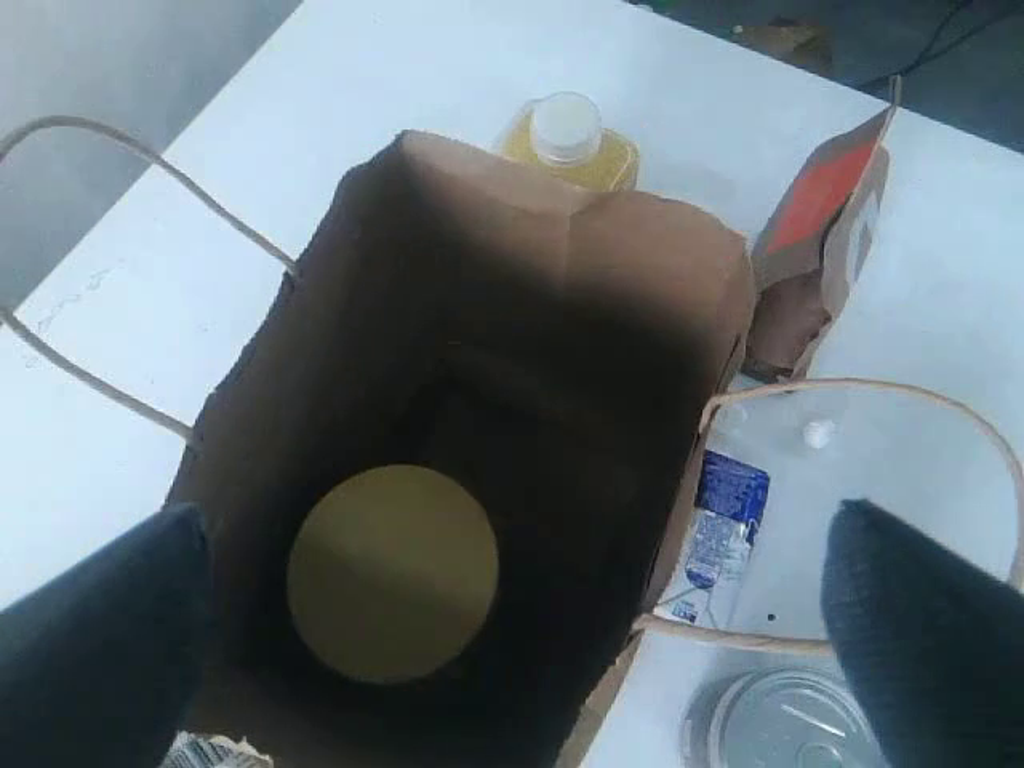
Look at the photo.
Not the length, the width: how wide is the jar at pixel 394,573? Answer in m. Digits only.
0.092
